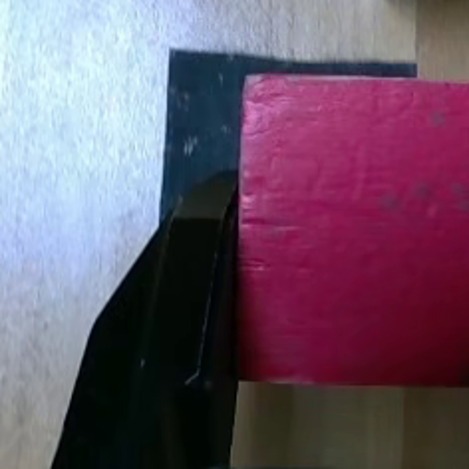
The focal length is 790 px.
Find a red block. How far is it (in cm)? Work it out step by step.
Pixel: (392, 231)
Endpoints: (388, 383), (397, 79)
Size in the image = sqrt((397 - 388)^2 + (383 - 79)^2) = 304 px
Physical size ≈ 4.1 cm
Distance from the camera = focal length * physical size / size in the image = 790 * 4.1 / 304 = 10.7 cm
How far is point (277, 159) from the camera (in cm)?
10.5
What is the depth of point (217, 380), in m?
0.09
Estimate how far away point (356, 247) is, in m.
0.10
